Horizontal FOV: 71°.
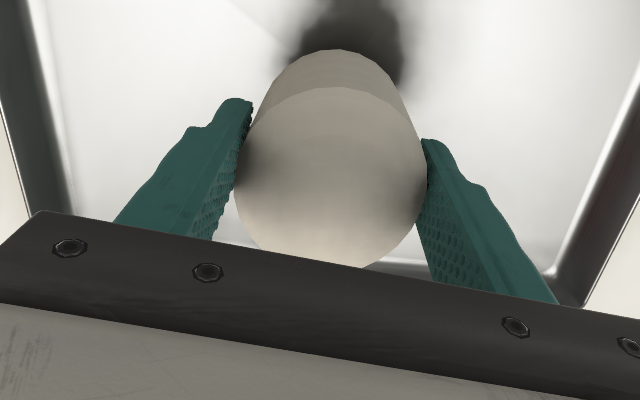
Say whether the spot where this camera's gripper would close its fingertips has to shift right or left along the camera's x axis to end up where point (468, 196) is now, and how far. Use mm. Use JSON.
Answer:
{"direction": "right", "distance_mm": 41}

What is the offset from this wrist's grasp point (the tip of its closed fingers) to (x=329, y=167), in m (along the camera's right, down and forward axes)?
(-0.002, 0.011, -0.035)

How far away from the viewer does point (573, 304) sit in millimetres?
269

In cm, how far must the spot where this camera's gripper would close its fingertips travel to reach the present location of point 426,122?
8.1

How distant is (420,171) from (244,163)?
0.199ft

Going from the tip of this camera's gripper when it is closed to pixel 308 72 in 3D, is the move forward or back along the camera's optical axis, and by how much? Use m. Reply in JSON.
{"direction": "back", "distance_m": 0.020}

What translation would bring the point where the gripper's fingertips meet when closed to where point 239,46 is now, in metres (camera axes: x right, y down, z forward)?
(-0.046, -0.055, 0.040)

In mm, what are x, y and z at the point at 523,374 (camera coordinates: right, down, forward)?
(29, 25, 64)

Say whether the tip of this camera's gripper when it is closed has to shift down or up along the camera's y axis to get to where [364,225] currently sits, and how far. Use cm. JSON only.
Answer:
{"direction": "down", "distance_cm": 3.1}

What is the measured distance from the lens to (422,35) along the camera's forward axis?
0.220 metres

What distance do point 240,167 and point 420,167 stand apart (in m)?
0.062

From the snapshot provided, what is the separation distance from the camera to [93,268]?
6.4 cm

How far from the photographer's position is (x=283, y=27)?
21.9cm

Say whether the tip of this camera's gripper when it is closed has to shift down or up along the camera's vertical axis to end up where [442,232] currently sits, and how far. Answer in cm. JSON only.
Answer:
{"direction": "down", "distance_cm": 3.2}

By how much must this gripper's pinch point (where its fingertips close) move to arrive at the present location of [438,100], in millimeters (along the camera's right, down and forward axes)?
(58, -31, 52)

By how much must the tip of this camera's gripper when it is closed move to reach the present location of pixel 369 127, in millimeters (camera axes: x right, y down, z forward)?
(11, -1, -42)

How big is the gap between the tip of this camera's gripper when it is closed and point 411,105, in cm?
7.5

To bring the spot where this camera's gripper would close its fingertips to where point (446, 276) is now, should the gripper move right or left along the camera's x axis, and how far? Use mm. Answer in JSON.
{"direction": "right", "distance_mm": 31}

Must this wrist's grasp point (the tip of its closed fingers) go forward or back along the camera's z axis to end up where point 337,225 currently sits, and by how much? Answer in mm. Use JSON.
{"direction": "back", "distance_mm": 23}

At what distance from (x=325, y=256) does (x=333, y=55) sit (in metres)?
0.082
